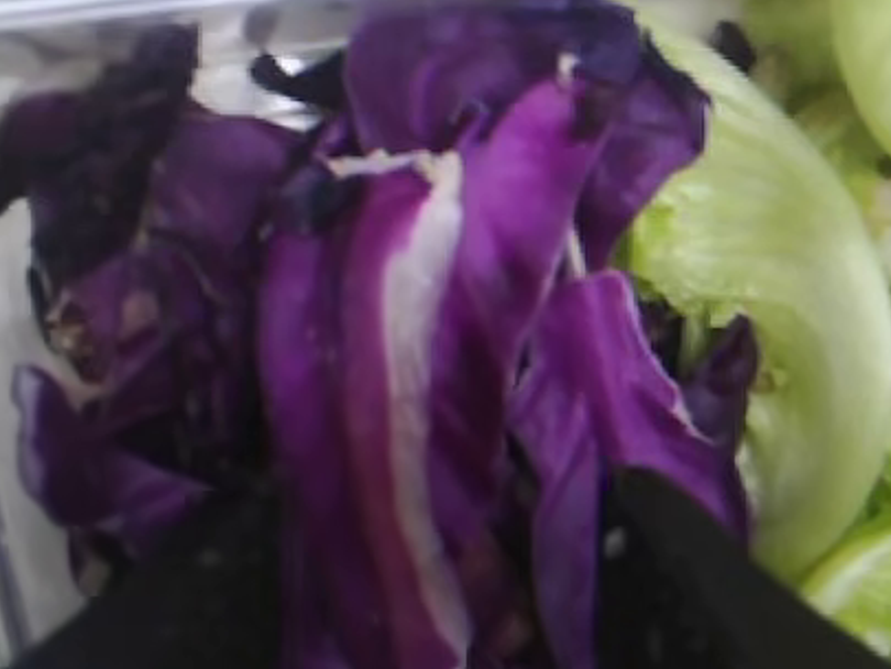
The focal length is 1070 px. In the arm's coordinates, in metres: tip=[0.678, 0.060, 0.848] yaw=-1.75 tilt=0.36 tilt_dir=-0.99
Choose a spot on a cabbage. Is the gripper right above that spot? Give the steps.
Cabbage: at (432, 419)
Going straight down, the gripper lands at: (414, 513)
Gap right in the image: about 0.003 m
Gap up in the image: about 0.011 m
Image right, in the arm's axes = (cos(yaw), sin(yaw)) = (cos(-1.75), sin(-1.75)) = (-0.178, -0.984)
Image up, in the arm's axes = (-sin(yaw), cos(yaw)) = (0.984, -0.178)
Move = gap right * image right + gap up * image up = 0.003 * (-0.178, -0.984) + 0.011 * (0.984, -0.178) = (0.010, -0.005) m
Goal = tip + move = (0.678, 0.060) + (0.010, -0.005) = (0.688, 0.055) m
Distance to move = sqrt(0.010^2 + (-0.005)^2) = 0.011 m
Lined up (within 0.02 m)? 0.011 < 0.02, so yes
